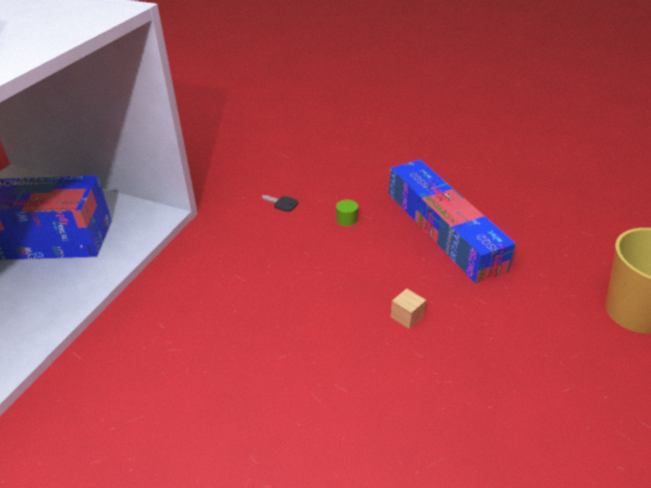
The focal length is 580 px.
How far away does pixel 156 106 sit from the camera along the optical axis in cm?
63.4

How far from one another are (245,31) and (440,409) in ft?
3.227

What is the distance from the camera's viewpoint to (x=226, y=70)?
108.0cm

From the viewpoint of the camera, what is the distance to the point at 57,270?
63.6 cm

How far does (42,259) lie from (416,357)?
0.433 metres

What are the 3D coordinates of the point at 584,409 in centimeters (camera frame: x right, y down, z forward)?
(22.4, 14.3, 50.8)

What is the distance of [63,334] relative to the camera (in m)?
0.563

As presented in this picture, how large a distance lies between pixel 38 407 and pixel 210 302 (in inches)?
7.44

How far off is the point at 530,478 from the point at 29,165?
2.392ft

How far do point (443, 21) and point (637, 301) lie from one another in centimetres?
88.8

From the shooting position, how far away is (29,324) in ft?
1.882

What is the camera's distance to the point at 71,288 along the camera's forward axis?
0.614m

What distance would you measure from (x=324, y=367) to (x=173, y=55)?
830mm

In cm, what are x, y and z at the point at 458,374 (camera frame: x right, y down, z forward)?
(12.3, 12.0, 53.7)

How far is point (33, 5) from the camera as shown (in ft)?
1.883

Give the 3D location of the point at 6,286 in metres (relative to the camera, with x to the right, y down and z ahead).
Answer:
(-0.348, 0.046, 0.618)

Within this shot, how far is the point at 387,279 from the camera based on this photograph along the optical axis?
0.636 m

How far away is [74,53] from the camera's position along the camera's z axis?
48.5 centimetres
